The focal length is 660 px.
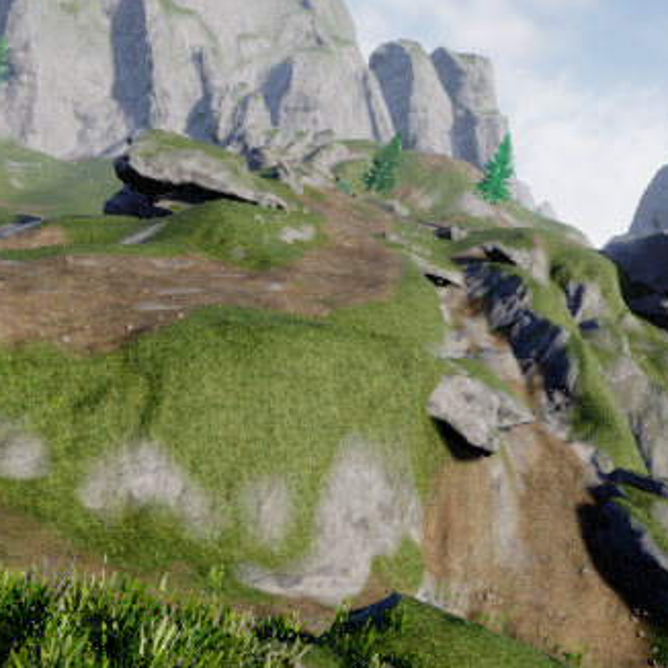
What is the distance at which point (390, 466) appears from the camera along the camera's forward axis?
2486cm

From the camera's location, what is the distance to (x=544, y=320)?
141ft

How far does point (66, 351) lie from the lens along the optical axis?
885 inches

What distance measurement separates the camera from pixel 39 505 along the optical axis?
1882cm

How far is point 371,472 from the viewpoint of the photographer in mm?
24377

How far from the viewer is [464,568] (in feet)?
83.2

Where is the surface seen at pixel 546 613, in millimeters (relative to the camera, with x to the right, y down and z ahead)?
(7718, 9802, 25155)

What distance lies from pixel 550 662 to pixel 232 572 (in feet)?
28.7

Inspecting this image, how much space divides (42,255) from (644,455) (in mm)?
38911

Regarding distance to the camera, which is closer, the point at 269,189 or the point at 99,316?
the point at 99,316

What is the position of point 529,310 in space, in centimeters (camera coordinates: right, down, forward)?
(1357, -182, 4480)

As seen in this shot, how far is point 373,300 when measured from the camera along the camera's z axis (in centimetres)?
3387

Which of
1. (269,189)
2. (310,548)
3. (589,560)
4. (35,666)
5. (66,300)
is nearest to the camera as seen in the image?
(35,666)

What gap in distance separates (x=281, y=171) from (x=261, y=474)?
4350cm

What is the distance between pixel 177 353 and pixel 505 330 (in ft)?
88.8

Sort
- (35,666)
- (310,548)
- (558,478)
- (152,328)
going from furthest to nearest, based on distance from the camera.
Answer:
(558,478)
(152,328)
(310,548)
(35,666)

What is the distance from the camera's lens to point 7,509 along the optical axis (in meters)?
18.1

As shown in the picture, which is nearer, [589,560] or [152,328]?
[152,328]

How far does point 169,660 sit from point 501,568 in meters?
18.8

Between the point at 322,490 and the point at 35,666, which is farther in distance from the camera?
the point at 322,490

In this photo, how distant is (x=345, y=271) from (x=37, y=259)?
54.5ft

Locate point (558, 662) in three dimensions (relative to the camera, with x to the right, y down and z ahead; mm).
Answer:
(4937, 6979, 15368)

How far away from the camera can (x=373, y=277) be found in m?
37.9
